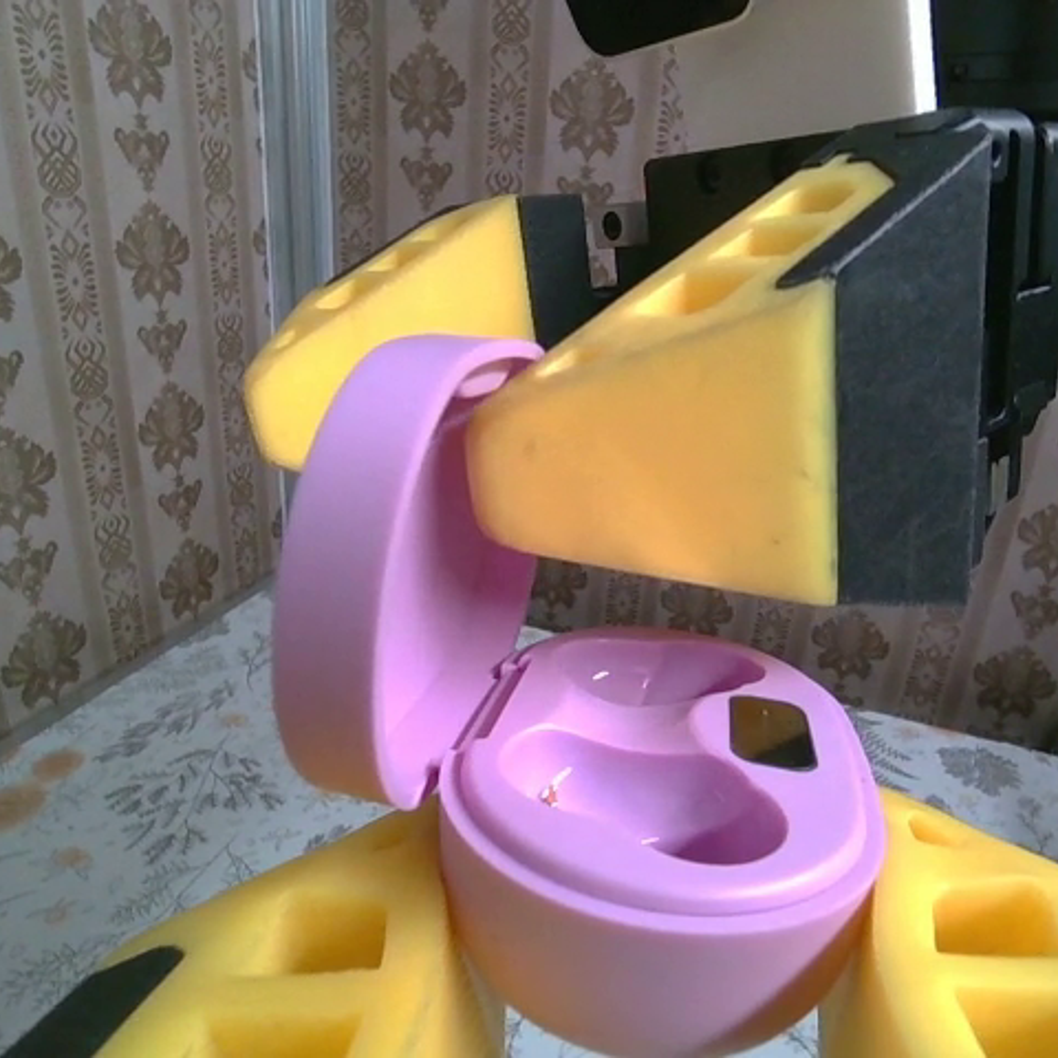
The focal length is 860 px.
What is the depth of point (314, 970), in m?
0.075
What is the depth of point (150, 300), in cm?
64.0
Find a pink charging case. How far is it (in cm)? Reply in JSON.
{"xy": [655, 869], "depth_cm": 6.6}
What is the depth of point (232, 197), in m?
0.696
